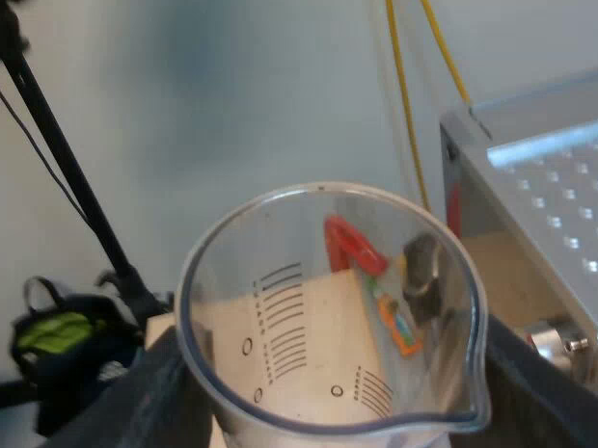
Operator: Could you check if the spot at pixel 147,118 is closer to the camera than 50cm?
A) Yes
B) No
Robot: B
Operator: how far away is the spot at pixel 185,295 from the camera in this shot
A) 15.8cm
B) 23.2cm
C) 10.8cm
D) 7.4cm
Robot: C
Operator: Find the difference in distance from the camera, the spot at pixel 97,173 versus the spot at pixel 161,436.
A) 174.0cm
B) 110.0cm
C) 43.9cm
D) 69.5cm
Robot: B
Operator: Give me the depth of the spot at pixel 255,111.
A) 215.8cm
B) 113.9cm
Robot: B
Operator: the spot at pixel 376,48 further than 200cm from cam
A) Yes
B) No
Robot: B
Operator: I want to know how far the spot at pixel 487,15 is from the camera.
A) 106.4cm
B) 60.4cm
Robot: A
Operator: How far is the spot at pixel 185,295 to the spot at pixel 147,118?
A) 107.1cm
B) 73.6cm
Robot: A
